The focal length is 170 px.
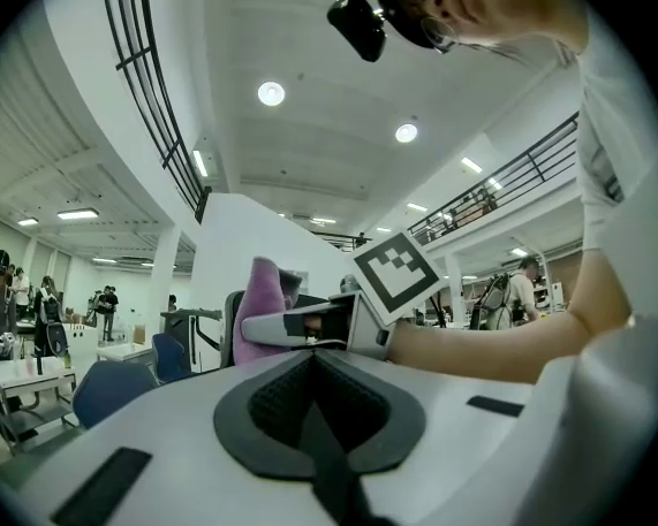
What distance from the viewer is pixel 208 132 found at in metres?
2.705

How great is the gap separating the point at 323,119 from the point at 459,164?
14.104 ft

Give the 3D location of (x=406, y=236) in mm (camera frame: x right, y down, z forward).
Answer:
(61, -21, 131)

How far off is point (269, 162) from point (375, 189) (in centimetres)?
390.7

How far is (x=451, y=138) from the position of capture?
3.665 m

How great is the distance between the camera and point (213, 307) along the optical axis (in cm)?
243.2

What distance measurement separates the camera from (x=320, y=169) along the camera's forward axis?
17.716ft

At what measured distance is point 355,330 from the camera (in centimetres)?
10.7

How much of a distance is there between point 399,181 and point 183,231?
21.083ft

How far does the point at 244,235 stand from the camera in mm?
3030

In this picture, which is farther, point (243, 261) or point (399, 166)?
point (399, 166)

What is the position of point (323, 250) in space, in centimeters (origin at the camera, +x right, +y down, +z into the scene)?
(-11.6, -26.0, 349.6)

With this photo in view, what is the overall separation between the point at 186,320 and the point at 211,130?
3.830m

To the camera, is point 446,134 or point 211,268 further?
point 446,134

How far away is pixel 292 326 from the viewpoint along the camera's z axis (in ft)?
0.402

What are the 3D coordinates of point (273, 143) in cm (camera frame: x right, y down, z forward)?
(-153.5, -350.6, 429.9)

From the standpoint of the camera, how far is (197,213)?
2819mm

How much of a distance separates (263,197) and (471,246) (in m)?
7.113

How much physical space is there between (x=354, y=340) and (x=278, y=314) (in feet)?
0.198

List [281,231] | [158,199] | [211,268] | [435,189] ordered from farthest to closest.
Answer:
[435,189], [281,231], [211,268], [158,199]

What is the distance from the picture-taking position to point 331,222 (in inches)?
330.07

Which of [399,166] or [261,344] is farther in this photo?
[399,166]

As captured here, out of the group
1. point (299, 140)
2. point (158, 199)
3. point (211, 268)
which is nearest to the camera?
point (158, 199)
